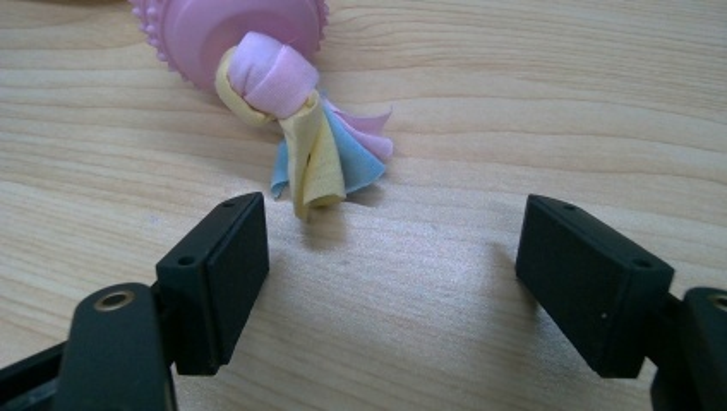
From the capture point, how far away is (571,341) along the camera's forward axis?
7.3cm

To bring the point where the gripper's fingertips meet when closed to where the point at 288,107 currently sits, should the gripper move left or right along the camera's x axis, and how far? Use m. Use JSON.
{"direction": "left", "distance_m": 0.028}

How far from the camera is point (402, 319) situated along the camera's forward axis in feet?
0.318

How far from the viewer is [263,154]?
0.122 metres

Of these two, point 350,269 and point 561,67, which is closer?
point 350,269

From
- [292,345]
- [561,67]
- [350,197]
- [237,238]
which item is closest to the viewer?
[237,238]

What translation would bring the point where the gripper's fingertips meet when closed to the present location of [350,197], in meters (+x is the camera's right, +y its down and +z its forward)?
(-0.013, -0.009, 0.002)

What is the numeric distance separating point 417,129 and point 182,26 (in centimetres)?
7.5

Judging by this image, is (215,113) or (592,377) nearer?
(592,377)

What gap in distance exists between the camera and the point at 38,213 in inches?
4.39

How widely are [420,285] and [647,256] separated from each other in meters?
0.052

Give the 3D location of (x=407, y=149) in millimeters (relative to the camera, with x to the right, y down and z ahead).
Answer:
(15, -18, 123)

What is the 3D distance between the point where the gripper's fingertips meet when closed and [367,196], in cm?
1.2

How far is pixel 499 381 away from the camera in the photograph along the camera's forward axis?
0.090 m

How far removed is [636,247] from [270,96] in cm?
8.7

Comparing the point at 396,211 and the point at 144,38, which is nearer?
the point at 396,211

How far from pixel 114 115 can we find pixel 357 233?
0.097 meters

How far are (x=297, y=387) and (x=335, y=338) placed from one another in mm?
14

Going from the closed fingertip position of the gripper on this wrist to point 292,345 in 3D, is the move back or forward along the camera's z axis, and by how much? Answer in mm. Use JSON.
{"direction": "back", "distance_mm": 19}

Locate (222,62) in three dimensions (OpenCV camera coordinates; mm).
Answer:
(-37, -37, 97)

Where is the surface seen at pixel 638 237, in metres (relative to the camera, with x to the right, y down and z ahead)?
(0.081, 0.009, 0.108)

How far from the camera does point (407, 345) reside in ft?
0.308

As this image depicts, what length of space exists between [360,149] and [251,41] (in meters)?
0.039

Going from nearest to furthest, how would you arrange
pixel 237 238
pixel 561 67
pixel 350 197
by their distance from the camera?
1. pixel 237 238
2. pixel 350 197
3. pixel 561 67

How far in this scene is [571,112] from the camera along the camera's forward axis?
13.1 cm

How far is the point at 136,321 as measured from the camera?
0.176ft

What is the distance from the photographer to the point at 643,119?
0.427 feet
